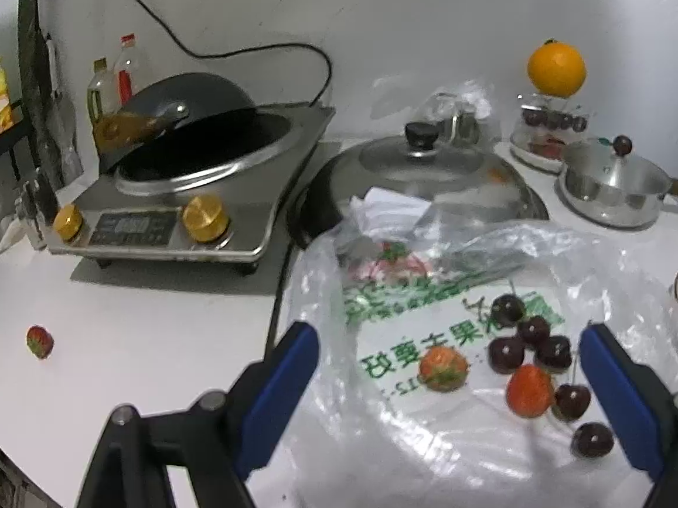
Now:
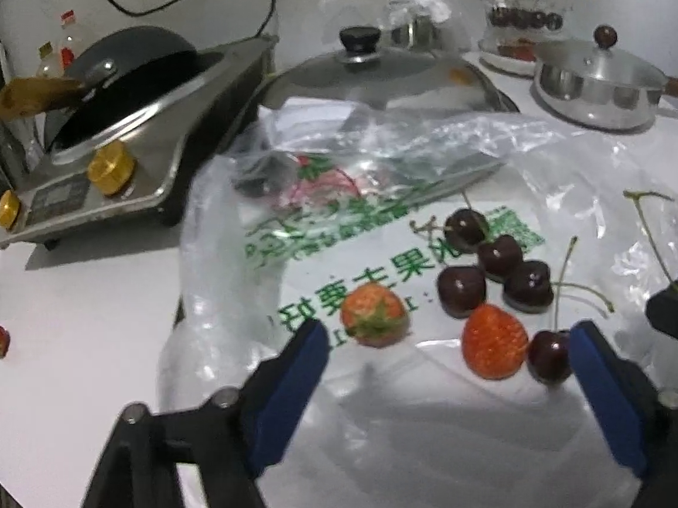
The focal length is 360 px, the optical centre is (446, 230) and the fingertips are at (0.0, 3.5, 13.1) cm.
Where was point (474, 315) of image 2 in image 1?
[516, 372]
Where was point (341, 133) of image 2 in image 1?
[418, 228]
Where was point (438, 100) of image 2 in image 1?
[481, 198]
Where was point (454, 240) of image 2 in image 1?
[499, 317]
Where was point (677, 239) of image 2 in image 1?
[662, 323]
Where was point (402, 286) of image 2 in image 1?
[459, 348]
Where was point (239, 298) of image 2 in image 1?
[347, 350]
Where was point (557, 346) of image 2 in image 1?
[575, 394]
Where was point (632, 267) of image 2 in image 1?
[628, 343]
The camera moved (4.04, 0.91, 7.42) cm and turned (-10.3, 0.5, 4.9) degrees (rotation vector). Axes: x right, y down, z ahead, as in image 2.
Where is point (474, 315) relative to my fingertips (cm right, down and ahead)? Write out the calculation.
Same point in image 1: (516, 372)
Lens distortion: too large to triangulate
Depth by eye ≈ 16.1 cm
Right of the camera = (x - centre x) × depth / focal length = (474 - 446) × 16.1 / 360 = 1.3 cm
Down from the camera = (y - centre y) × depth / focal length = (315 - 230) × 16.1 / 360 = 3.8 cm
From the fingertips = (right, down, depth) - fingertips = (1.3, 3.8, 16.1) - (0.0, 3.5, 13.1) = (1.3, 0.3, 3.0) cm
Between the fingers? no
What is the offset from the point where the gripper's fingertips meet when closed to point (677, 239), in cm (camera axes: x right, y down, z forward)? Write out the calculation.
Same point in image 1: (662, 323)
Lens distortion: too large to triangulate
Depth by eye ≈ 18.1 cm
Right of the camera ≈ 13.6 cm
Down from the camera ≈ 0.5 cm
From the fingertips = (right, down, depth) - fingertips = (13.6, 0.5, 18.1) - (0.0, 3.5, 13.1) = (13.6, -3.0, 5.0) cm
Between the fingers? no
